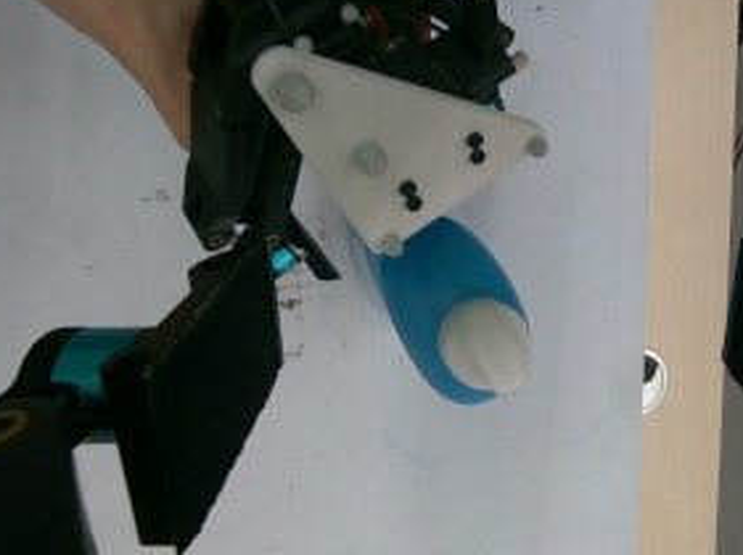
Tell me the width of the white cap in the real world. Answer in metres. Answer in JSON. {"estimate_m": 0.033}
